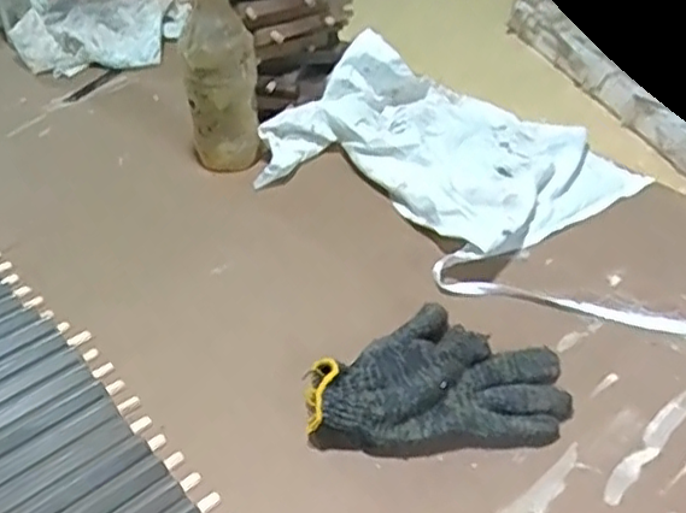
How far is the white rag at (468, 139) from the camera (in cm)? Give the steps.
Edges: (283, 111), (611, 205)
Real span ~ 34.7 cm
Span in the image = sqrt((611 - 283)**2 + (205 - 111)**2) = 341 px
Focal length ~ 740 px
Distance from the camera = focal length * real span / span in the image = 740 * 34.7 / 341 = 75.3 cm
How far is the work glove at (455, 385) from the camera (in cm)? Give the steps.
Edges: (305, 403), (572, 398)
Real span ~ 20.0 cm
Span in the image = sqrt((572 - 305)**2 + (403 - 398)**2) = 267 px
Distance from the camera = focal length * real span / span in the image = 740 * 20.0 / 267 = 55.4 cm
